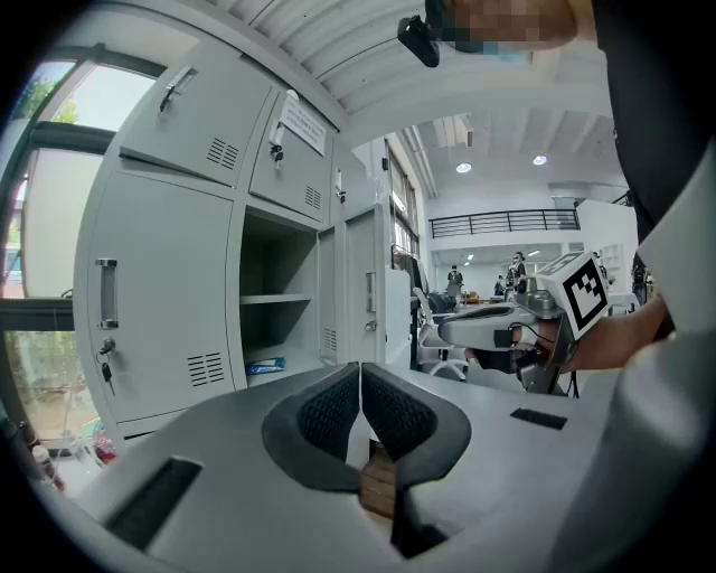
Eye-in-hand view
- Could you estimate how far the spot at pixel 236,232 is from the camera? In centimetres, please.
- I'd say 31.3 centimetres.
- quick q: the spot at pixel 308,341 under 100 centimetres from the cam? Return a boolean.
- true
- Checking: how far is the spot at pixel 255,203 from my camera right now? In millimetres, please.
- It's about 348 millimetres away.
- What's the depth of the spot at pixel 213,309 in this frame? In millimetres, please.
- I'd estimate 270 millimetres.
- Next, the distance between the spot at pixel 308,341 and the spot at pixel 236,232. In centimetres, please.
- Close to 42.6 centimetres.
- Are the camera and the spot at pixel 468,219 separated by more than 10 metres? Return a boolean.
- false
